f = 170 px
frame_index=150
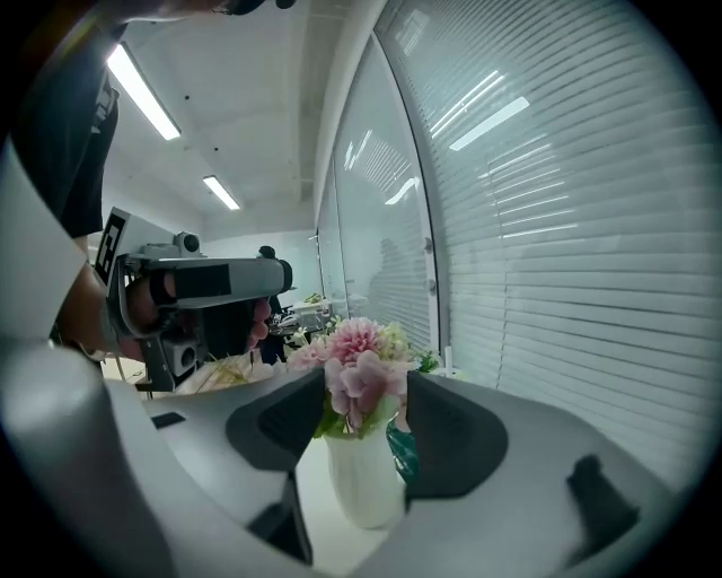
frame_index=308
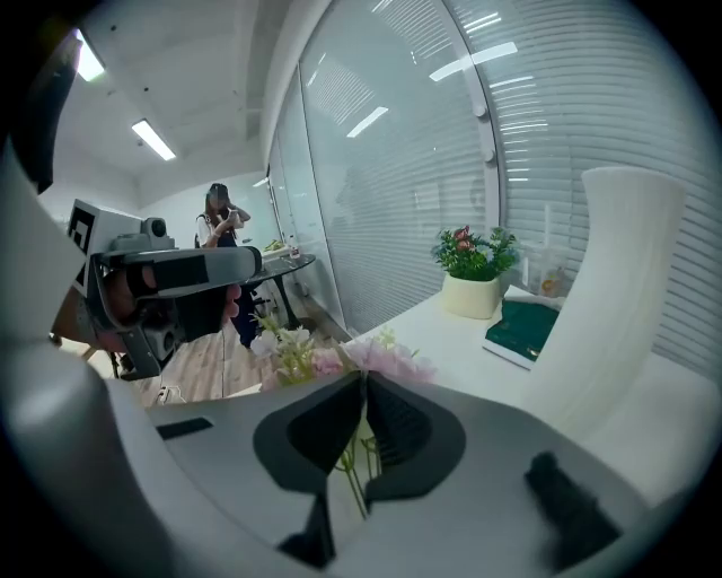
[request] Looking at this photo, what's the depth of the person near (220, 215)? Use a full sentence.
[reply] In this image, the depth of the person near (220, 215) is roughly 124.9 cm.
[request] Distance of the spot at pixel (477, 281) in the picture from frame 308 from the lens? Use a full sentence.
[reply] Along the camera's viewing axis, the spot at pixel (477, 281) in the picture from frame 308 is 29.3 cm out.
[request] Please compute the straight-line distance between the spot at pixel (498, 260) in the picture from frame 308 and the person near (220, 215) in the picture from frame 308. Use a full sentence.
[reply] The spot at pixel (498, 260) in the picture from frame 308 and the person near (220, 215) in the picture from frame 308 are 198.3 cm apart.
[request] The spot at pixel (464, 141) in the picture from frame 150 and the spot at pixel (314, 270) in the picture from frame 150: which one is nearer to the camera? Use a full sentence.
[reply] Between the spot at pixel (464, 141) in the picture from frame 150 and the spot at pixel (314, 270) in the picture from frame 150, the one that comes first in depth is the spot at pixel (464, 141) in the picture from frame 150.
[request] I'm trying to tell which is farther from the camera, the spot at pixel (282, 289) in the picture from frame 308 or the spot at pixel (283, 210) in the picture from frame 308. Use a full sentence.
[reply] Comparing the spot at pixel (282, 289) in the picture from frame 308 with the spot at pixel (283, 210) in the picture from frame 308, the object at greater depth is the spot at pixel (283, 210) in the picture from frame 308.
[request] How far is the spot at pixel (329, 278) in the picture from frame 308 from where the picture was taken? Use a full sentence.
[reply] The camera is separated from the spot at pixel (329, 278) in the picture from frame 308 by 148.5 cm.
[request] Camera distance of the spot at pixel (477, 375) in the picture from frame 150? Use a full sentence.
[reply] The distance between the lens and the spot at pixel (477, 375) in the picture from frame 150 is 32.7 cm.
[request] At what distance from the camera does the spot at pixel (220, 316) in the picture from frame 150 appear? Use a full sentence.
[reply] The distance from the camera to the spot at pixel (220, 316) in the picture from frame 150 is 11.2 cm.
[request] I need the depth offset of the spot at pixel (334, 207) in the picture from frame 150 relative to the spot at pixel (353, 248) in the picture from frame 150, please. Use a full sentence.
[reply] The additional distance from the camera to the spot at pixel (334, 207) in the picture from frame 150, beyond the spot at pixel (353, 248) in the picture from frame 150, is 41.5 cm.
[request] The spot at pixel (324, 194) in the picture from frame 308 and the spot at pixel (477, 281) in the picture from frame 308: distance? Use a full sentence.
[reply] A straight line from the spot at pixel (324, 194) in the picture from frame 308 to the spot at pixel (477, 281) in the picture from frame 308 would be 108.3 cm long.
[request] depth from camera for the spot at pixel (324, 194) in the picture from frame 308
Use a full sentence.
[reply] The distance from the camera to the spot at pixel (324, 194) in the picture from frame 308 is 104.1 cm.
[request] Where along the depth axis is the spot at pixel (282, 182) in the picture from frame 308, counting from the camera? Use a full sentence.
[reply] The photo places the spot at pixel (282, 182) in the picture from frame 308 at a depth of 191.8 cm.
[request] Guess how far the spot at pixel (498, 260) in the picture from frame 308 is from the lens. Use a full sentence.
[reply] From where the picture was taken, the spot at pixel (498, 260) in the picture from frame 308 is about 28.7 cm away.
